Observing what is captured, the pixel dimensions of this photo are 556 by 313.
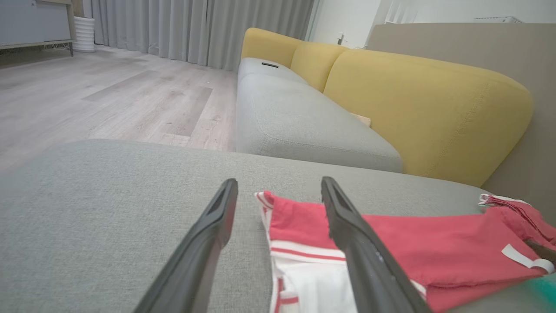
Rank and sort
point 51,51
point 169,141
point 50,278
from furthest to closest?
1. point 51,51
2. point 169,141
3. point 50,278

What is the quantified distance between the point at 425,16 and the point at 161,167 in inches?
80.33

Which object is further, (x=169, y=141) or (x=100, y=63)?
(x=100, y=63)

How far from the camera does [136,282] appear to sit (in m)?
0.174

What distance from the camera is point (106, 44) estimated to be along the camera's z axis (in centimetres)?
299.6

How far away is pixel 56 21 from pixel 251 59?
1827 millimetres

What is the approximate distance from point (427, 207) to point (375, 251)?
39.7cm

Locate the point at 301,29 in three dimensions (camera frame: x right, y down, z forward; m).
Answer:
(0.377, -2.164, 3.321)

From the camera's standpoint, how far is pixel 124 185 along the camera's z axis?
0.882ft

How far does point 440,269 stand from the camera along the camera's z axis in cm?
23.8

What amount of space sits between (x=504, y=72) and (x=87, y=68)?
292.1cm

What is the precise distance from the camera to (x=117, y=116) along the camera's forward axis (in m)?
1.216

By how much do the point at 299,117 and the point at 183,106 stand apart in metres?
1.183

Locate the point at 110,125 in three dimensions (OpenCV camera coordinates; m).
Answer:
(-0.898, -0.215, 1.111)

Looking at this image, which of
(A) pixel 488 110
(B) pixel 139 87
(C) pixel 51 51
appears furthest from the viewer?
(C) pixel 51 51

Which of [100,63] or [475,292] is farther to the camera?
[100,63]

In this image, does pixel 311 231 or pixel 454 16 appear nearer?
pixel 311 231

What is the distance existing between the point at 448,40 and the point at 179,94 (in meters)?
1.903

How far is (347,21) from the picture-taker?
2.067 meters

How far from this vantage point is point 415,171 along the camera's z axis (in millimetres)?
774

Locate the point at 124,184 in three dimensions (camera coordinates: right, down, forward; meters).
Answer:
(-0.199, 0.024, 0.270)

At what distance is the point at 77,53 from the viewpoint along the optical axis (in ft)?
7.368

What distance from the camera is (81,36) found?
227.0cm
